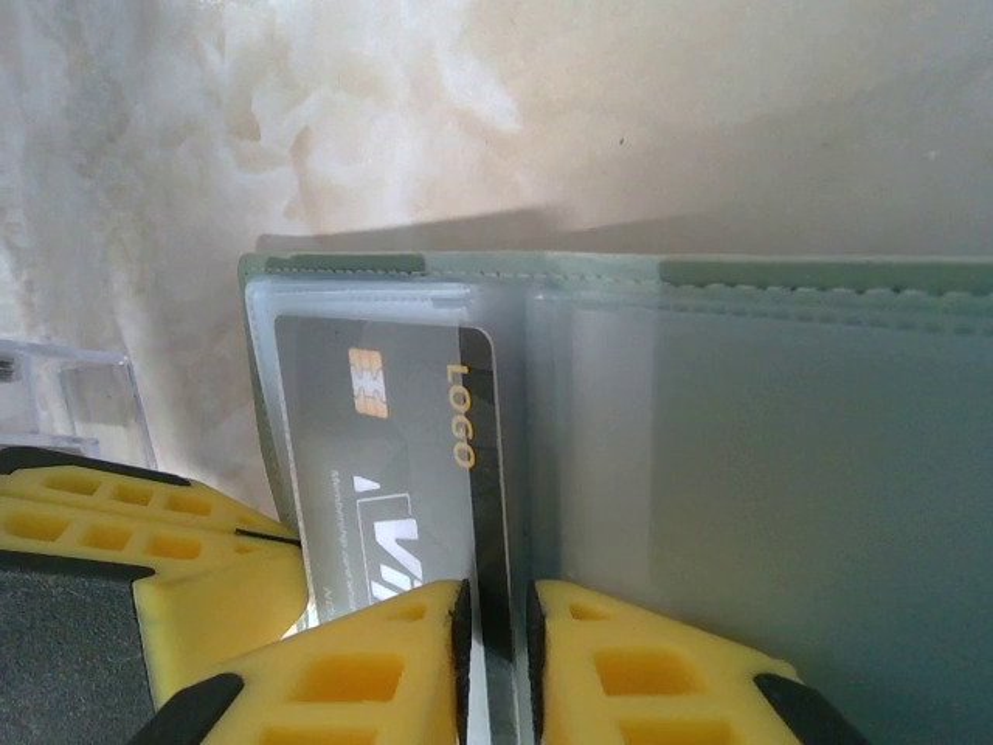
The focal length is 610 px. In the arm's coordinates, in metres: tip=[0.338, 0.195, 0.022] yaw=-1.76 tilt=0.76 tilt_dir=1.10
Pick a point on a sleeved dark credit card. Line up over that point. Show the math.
Sleeved dark credit card: pixel (388, 466)
Spot straight below the gripper: (500, 609)
Gap right in the image ≈ -0.023 m
Gap up in the image ≈ 0.018 m
Image right, in the arm's axes = (cos(yaw), sin(yaw)) = (cos(-1.76), sin(-1.76)) = (-0.188, -0.982)
Image up, in the arm's axes = (-sin(yaw), cos(yaw)) = (0.982, -0.188)
Move = gap right × image right + gap up × image up = -0.023 × (-0.188, -0.982) + 0.018 × (0.982, -0.188) = (0.022, 0.019) m
Goal = tip + move = (0.338, 0.195) + (0.022, 0.019) = (0.360, 0.214) m
Distance to move = √(0.022² + 0.019²) = 0.029 m
Lined up already (within 0.02 m)? 0.029 ≥ 0.02, so no
